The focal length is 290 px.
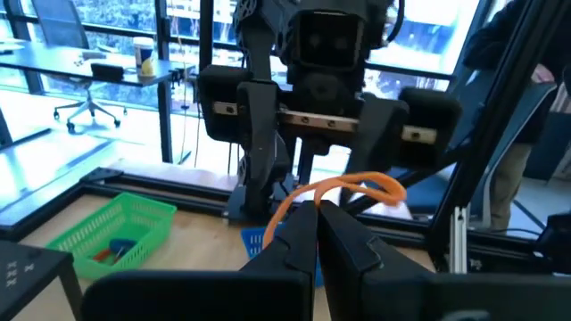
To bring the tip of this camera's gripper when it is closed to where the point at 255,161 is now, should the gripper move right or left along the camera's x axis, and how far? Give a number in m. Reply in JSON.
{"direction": "left", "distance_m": 0.030}

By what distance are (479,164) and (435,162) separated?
333 millimetres

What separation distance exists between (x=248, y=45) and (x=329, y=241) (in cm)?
51.0

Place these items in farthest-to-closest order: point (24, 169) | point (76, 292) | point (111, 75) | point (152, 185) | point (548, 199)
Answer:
point (548, 199)
point (24, 169)
point (111, 75)
point (152, 185)
point (76, 292)

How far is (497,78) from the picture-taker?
428 mm

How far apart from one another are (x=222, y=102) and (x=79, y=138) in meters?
2.999

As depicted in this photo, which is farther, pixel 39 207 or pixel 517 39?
pixel 39 207

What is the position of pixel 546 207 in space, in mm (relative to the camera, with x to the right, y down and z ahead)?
(2196, 373, 2429)

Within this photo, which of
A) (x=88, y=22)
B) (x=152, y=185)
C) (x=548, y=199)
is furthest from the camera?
(x=88, y=22)

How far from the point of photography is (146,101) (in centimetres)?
320.3

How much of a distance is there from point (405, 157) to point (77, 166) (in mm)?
2610

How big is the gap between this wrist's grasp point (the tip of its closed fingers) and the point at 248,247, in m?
0.382

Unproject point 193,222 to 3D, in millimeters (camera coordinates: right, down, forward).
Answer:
(-186, 116, 565)

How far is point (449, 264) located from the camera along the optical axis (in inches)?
21.08

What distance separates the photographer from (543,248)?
0.566 metres

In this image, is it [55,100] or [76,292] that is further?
[55,100]

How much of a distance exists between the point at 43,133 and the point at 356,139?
330.2cm

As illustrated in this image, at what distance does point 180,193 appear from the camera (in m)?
0.633

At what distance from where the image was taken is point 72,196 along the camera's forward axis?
0.570 meters

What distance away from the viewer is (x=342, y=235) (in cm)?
7.6

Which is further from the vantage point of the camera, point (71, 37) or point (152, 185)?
point (71, 37)

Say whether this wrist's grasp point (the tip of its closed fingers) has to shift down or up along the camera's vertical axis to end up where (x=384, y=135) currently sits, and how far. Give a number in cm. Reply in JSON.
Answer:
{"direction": "up", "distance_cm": 3.7}

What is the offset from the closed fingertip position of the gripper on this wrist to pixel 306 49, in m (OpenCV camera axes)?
(0.003, -0.100, 0.095)

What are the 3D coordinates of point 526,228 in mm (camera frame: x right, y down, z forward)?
(1744, 477, 2086)

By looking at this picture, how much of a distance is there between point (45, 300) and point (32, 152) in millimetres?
2577

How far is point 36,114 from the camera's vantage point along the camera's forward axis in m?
2.842

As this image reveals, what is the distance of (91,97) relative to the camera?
299.0 cm
